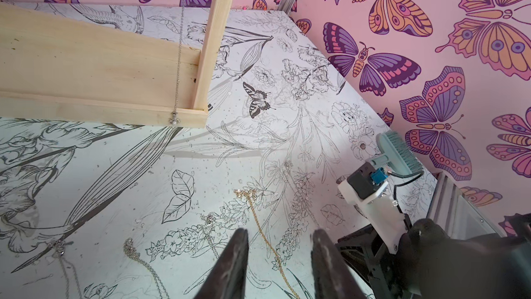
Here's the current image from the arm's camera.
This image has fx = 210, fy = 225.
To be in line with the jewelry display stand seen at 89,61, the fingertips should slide 12 inches to the left.
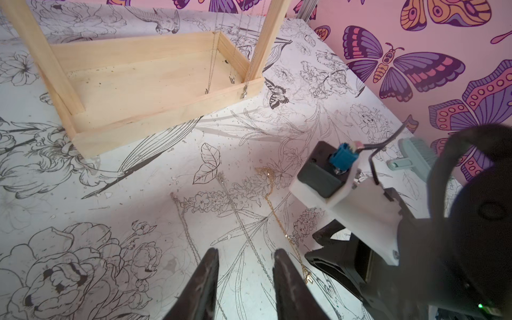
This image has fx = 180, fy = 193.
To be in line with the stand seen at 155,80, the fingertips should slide 6 inches to the left.
